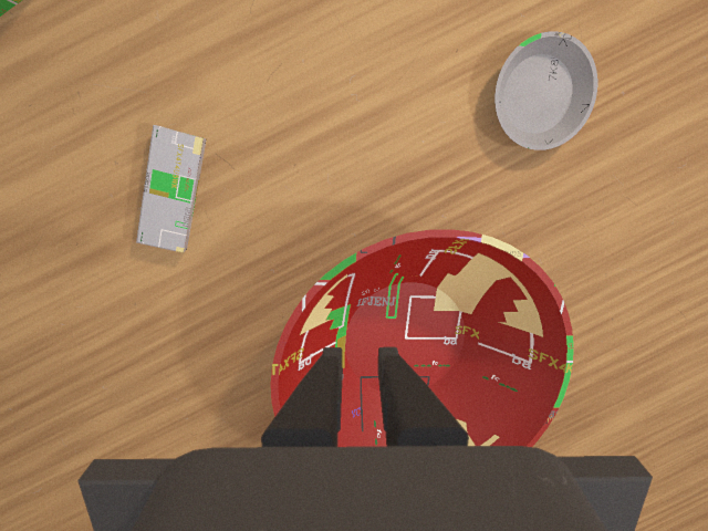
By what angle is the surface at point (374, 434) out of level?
48 degrees
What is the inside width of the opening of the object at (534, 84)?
5.2 cm
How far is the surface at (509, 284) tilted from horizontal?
51 degrees
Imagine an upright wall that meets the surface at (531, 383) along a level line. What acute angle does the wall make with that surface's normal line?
53 degrees
